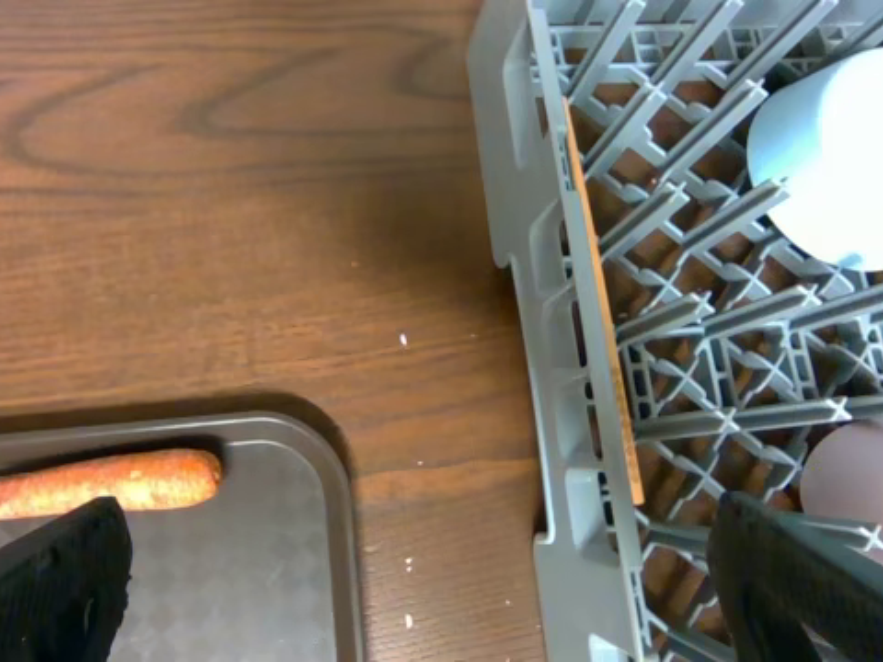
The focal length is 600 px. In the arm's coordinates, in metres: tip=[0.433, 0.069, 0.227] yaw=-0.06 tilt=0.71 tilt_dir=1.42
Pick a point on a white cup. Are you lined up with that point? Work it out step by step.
White cup: pixel (874, 135)
Spot straight below the gripper: (371, 510)
Offset right in the picture ≈ 0.236 m
Offset up in the picture ≈ 0.176 m
Picture right, in the arm's axes = (cos(yaw), sin(yaw)) = (cos(-0.06), sin(-0.06)) = (0.998, -0.060)
Picture up, in the arm's axes = (-sin(yaw), cos(yaw)) = (0.060, 0.998)
Move = offset right * picture right + offset up * picture up = 0.236 * (0.998, -0.060) + 0.176 * (0.060, 0.998) = (0.246, 0.161) m
Goal = tip + move = (0.433, 0.069) + (0.246, 0.161) = (0.679, 0.230) m
Length of the move = sqrt(0.246^2 + 0.161^2) = 0.294 m
Lined up (within 0.02 m)? 0.294 >= 0.02, so no
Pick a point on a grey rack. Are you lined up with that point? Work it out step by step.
Grey rack: pixel (780, 346)
Spot straight below the gripper: (371, 510)
Offset right in the picture ≈ 0.235 m
Offset up in the picture ≈ 0.092 m
Picture right, in the arm's axes = (cos(yaw), sin(yaw)) = (cos(-0.06), sin(-0.06)) = (0.998, -0.060)
Picture up, in the arm's axes = (-sin(yaw), cos(yaw)) = (0.060, 0.998)
Move = offset right * picture right + offset up * picture up = 0.235 * (0.998, -0.060) + 0.092 * (0.060, 0.998) = (0.240, 0.078) m
Goal = tip + move = (0.433, 0.069) + (0.240, 0.078) = (0.673, 0.147) m
Length of the move = sqrt(0.240^2 + 0.078^2) = 0.252 m
Lined up (within 0.02 m)? 0.252 >= 0.02, so no
